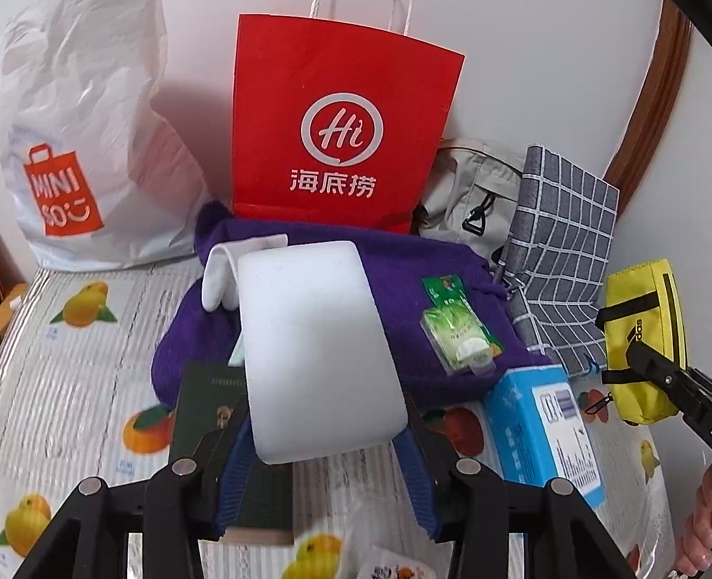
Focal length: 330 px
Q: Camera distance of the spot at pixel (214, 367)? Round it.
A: The distance between the lens and the spot at pixel (214, 367) is 21 cm.
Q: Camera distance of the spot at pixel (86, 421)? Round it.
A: The distance between the lens and the spot at pixel (86, 421) is 20 cm.
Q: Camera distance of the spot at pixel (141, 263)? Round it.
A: The distance between the lens and the spot at pixel (141, 263) is 31 cm.
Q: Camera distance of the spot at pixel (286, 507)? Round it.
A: The distance between the lens and the spot at pixel (286, 507) is 16 cm.
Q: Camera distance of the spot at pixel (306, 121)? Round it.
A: The distance between the lens and the spot at pixel (306, 121) is 30 cm.
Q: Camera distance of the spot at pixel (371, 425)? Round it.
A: The distance between the lens and the spot at pixel (371, 425) is 9 cm.
